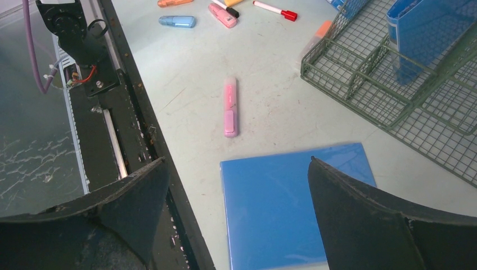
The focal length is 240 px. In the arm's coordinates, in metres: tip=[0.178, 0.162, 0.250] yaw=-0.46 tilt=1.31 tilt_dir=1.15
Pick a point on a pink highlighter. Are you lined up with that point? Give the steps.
Pink highlighter: at (230, 119)
Going straight down, the gripper lands at: (259, 208)
Offset right in the image ~ -0.045 m
Offset up in the image ~ 0.146 m
Image right, in the arm's axes = (cos(yaw), sin(yaw)) = (cos(-0.46), sin(-0.46)) = (0.896, -0.444)
Image up, in the arm's axes = (-sin(yaw), cos(yaw)) = (0.444, 0.896)
Move = offset right * image right + offset up * image up = -0.045 * (0.896, -0.444) + 0.146 * (0.444, 0.896) = (0.025, 0.151) m
New position = tip + move = (0.178, 0.162) + (0.025, 0.151) = (0.203, 0.313) m
Length of the move = sqrt(0.025**2 + 0.151**2) = 0.153 m
Lined up (within 0.02 m)? 0.153 >= 0.02, so no
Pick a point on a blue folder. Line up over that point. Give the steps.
Blue folder: at (272, 225)
Going straight down, the gripper lands at: (259, 208)
Offset right in the image ~ 0.017 m
Offset up in the image ~ -0.024 m
Image right, in the arm's axes = (cos(yaw), sin(yaw)) = (cos(-0.46), sin(-0.46)) = (0.896, -0.444)
Image up, in the arm's axes = (-sin(yaw), cos(yaw)) = (0.444, 0.896)
Move = offset right * image right + offset up * image up = 0.017 * (0.896, -0.444) + (-0.024) * (0.444, 0.896) = (0.005, -0.029) m
New position = tip + move = (0.178, 0.162) + (0.005, -0.029) = (0.183, 0.133) m
Length of the move = sqrt(0.005**2 + (-0.029)**2) = 0.029 m
Lined up to begin with (within 0.02 m)? 0.029 >= 0.02, so no
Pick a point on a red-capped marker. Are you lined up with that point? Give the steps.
Red-capped marker: at (288, 14)
Going straight down, the gripper lands at: (259, 208)
Offset right in the image ~ 0.072 m
Offset up in the image ~ 0.382 m
Image right, in the arm's axes = (cos(yaw), sin(yaw)) = (cos(-0.46), sin(-0.46)) = (0.896, -0.444)
Image up, in the arm's axes = (-sin(yaw), cos(yaw)) = (0.444, 0.896)
Move = offset right * image right + offset up * image up = 0.072 * (0.896, -0.444) + 0.382 * (0.444, 0.896) = (0.234, 0.310) m
New position = tip + move = (0.178, 0.162) + (0.234, 0.310) = (0.412, 0.472) m
Length of the move = sqrt(0.234**2 + 0.310**2) = 0.388 m
Lined up (within 0.02 m)? 0.388 >= 0.02, so no
